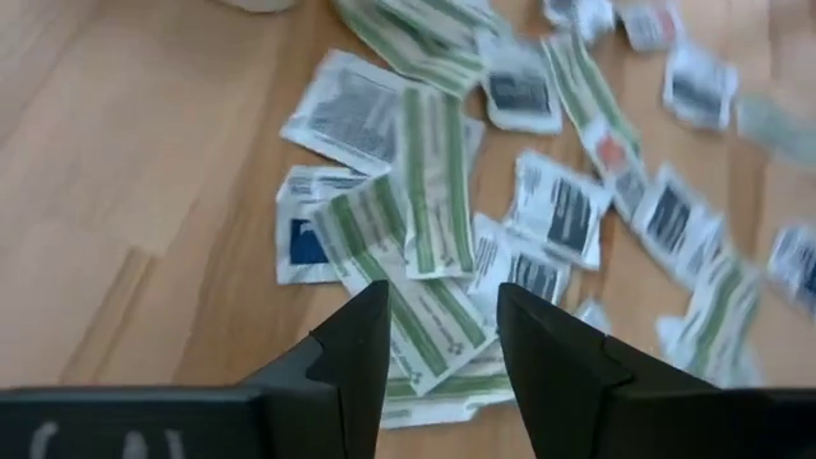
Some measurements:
**Relative to the gripper's current aim, how far over and up or down is the green-striped strip near x=415, y=133 (cm)?**
Left 0.8 centimeters / up 3.4 centimeters

**Compute the depth of the green-and-white strip near x=449, y=68 in camera coordinates. Measure in cm.**
20.3 centimeters

**Along the approach direction, how far is the small white sachet near x=701, y=83 past the fingertips (cm)?**
18.5 centimeters

